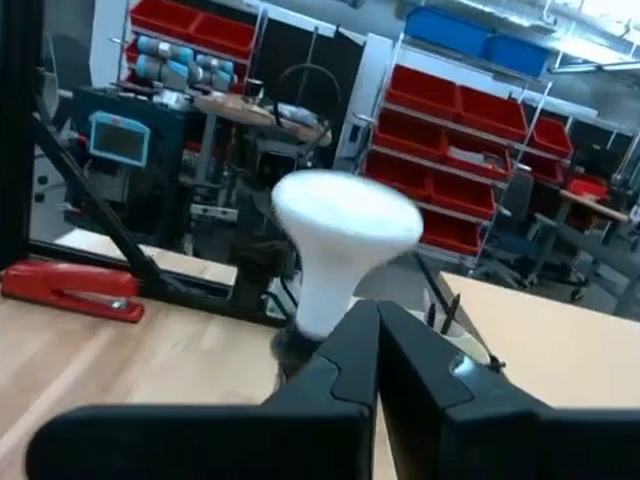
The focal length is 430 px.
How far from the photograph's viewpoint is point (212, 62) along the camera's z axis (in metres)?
2.944

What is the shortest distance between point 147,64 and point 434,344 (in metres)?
2.468

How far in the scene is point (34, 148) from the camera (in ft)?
1.932

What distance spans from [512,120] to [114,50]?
3351mm

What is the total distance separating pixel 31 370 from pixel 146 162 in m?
1.928

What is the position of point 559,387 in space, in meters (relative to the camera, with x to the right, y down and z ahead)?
(0.396, 0.243, 0.689)

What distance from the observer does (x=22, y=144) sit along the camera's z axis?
0.579m

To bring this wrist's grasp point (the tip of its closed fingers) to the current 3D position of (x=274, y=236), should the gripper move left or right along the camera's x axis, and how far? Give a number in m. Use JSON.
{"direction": "left", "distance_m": 0.082}

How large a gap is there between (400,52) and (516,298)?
2.723 m

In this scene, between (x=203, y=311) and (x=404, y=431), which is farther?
(x=203, y=311)

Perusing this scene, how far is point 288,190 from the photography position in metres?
0.255

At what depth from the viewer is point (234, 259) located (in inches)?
25.50

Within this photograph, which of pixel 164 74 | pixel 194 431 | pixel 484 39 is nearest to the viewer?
pixel 194 431

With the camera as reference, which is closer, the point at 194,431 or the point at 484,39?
the point at 194,431

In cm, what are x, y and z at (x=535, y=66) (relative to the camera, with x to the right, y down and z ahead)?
(153.8, -124.2, 299.0)

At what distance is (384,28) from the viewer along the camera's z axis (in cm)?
406.6

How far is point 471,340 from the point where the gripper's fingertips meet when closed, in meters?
0.507

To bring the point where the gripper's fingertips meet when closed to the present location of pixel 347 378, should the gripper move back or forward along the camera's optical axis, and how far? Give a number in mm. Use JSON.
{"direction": "back", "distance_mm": 43}

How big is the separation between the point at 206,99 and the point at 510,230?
261.6 centimetres

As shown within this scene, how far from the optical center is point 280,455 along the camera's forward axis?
0.036m

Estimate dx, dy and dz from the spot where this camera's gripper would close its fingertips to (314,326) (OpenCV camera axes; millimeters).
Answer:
(-19, 38, 174)

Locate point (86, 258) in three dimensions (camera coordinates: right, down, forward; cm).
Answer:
(-36.5, 2.8, 68.3)

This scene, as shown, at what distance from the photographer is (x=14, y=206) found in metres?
0.608

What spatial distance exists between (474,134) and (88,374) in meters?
3.099

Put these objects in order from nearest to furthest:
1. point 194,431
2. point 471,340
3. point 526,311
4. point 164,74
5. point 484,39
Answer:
point 194,431 → point 471,340 → point 526,311 → point 164,74 → point 484,39

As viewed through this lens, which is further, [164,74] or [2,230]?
[164,74]

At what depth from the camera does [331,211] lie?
0.240 meters
